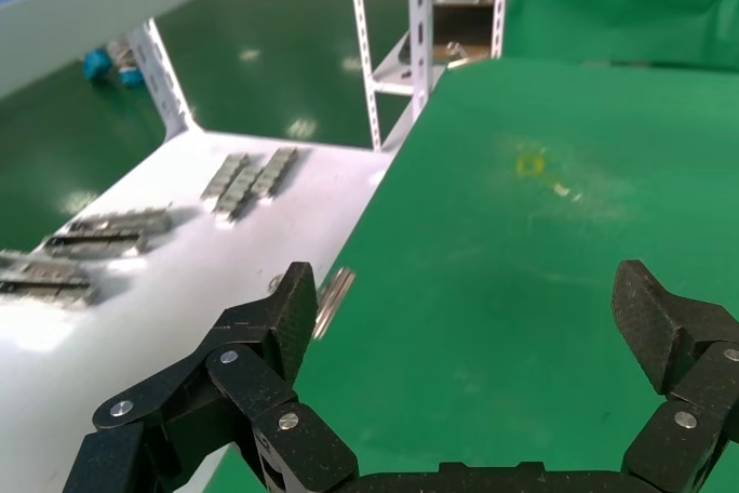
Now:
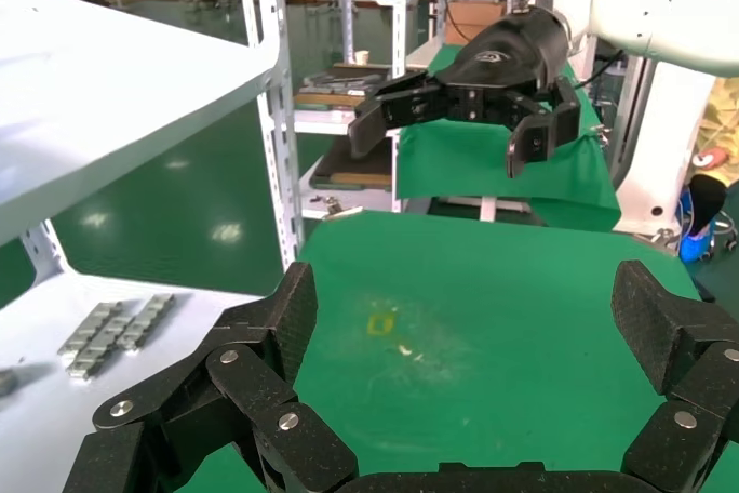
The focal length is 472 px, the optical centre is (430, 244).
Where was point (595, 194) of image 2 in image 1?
[737, 53]
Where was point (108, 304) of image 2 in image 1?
[237, 156]
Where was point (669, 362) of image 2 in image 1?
on the gripper
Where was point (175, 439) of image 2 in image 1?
on the gripper
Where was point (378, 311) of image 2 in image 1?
[526, 154]
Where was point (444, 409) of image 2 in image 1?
[615, 246]
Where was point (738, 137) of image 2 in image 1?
out of view
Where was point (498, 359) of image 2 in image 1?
[667, 201]
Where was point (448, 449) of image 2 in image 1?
hidden
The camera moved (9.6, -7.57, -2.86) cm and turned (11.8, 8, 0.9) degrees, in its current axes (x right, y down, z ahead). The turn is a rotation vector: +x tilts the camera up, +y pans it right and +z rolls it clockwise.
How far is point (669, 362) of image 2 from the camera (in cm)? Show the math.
Same point in image 1: it moves with the camera, so can't triangulate
Estimated depth: about 12.3 cm
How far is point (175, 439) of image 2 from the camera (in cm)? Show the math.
Same point in image 1: it moves with the camera, so can't triangulate
Estimated depth: about 9.7 cm
